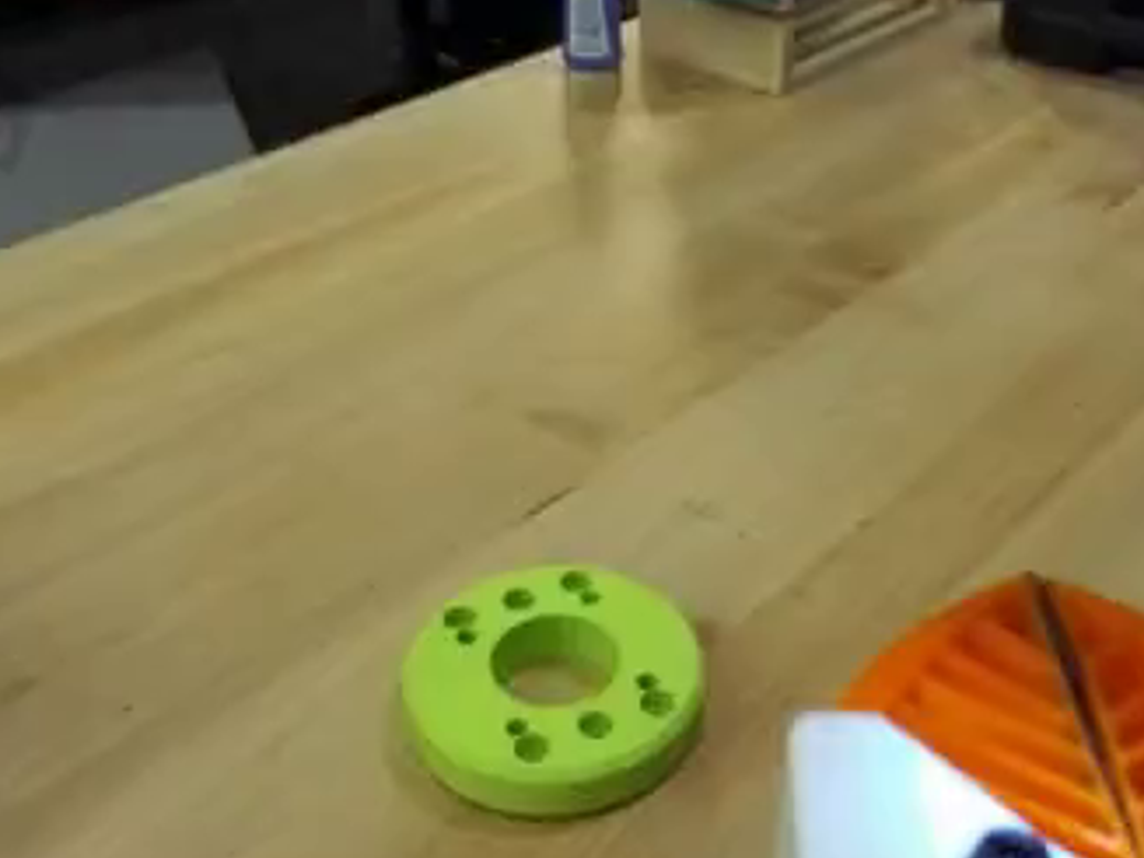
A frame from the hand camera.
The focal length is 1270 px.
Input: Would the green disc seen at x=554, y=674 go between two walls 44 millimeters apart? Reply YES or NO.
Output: NO
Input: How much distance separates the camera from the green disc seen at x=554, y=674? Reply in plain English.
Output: It's about 397 millimeters away.
